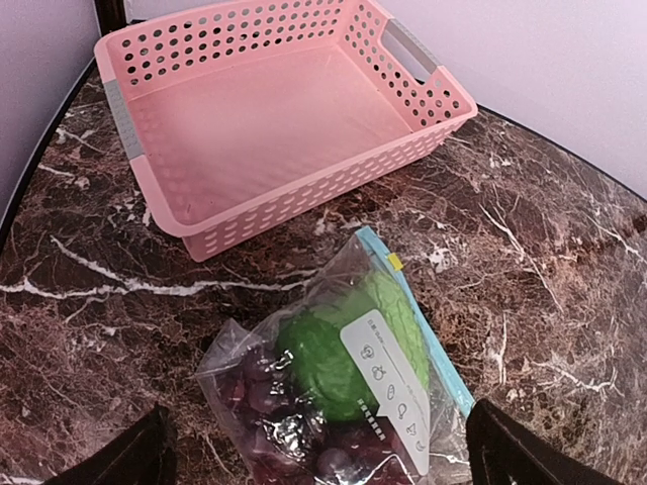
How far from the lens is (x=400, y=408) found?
18.7cm

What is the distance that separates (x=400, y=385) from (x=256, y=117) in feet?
0.880

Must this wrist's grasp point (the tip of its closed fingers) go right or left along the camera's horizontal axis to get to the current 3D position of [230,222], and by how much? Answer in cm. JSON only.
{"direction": "left", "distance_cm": 5.6}

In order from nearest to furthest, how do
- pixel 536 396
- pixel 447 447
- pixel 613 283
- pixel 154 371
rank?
pixel 154 371 → pixel 447 447 → pixel 536 396 → pixel 613 283

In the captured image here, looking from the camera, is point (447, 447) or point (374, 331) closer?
point (374, 331)

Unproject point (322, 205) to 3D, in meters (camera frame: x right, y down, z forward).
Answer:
(0.007, -0.034, 0.308)

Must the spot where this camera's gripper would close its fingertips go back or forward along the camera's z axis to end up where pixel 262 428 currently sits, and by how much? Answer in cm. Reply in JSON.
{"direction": "forward", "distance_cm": 8.9}

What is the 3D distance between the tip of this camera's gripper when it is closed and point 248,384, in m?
0.106

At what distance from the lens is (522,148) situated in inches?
16.66

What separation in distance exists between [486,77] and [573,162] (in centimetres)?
22.0

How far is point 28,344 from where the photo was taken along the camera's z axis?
202mm

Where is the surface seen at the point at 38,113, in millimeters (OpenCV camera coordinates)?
(-313, -148, 287)

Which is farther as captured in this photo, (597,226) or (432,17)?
(597,226)

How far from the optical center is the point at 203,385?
0.194 m

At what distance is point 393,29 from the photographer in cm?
31.7

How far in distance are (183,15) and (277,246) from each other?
227 millimetres

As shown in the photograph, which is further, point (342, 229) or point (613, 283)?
point (613, 283)

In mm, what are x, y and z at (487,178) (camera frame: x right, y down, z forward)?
(208, -79, 377)

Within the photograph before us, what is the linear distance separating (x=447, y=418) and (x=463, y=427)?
27mm

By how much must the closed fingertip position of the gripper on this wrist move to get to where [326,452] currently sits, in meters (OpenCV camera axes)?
(0.004, 0.065, 0.082)

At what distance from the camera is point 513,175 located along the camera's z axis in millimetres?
394

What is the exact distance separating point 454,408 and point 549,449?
216 mm

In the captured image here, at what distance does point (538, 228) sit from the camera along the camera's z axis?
371mm

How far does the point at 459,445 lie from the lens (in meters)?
0.252

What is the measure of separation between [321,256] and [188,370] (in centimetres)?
14.1

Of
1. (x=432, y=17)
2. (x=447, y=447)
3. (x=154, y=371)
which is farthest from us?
(x=432, y=17)

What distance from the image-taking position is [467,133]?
0.397 m
